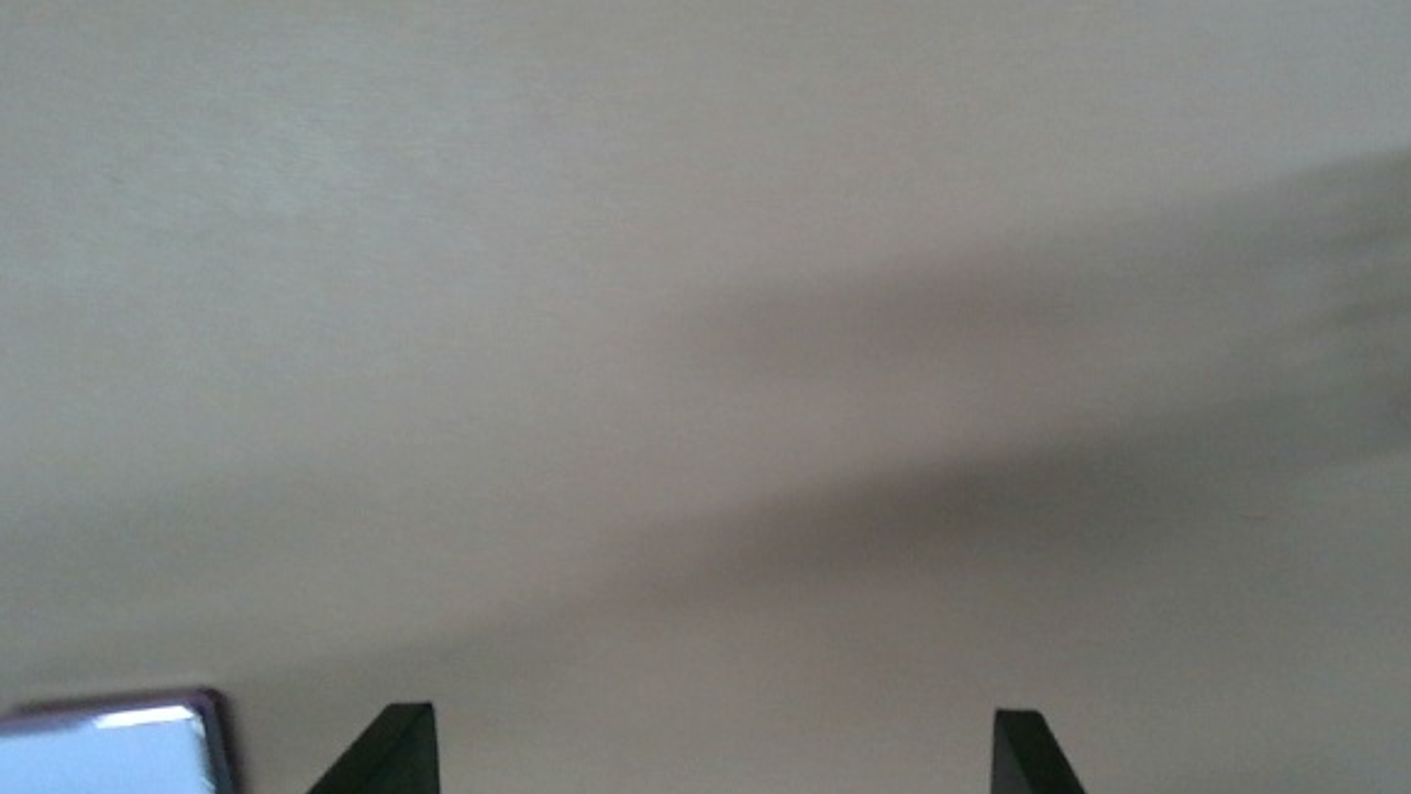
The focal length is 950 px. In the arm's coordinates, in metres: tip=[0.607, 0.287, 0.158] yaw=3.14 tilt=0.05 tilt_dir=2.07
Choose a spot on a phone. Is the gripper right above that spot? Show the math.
Phone: pixel (111, 778)
Where the gripper would land: (739, 490)
Offset right in the image ~ -0.212 m
Offset up in the image ~ -0.090 m
Image right, in the arm's axes = (cos(yaw), sin(yaw)) = (cos(3.14), sin(3.14)) = (-1.000, 0.002)
Image up, in the arm's axes = (-sin(yaw), cos(yaw)) = (-0.002, -1.000)
Move = offset right * image right + offset up * image up = -0.212 * (-1.000, 0.002) + (-0.090) * (-0.002, -1.000) = (0.212, 0.090) m
New position = tip + move = (0.607, 0.287) + (0.212, 0.090) = (0.819, 0.377) m
Length of the move = sqrt(0.212**2 + 0.090**2) = 0.230 m
Lined up (within 0.02 m)? 0.230 >= 0.02, so no
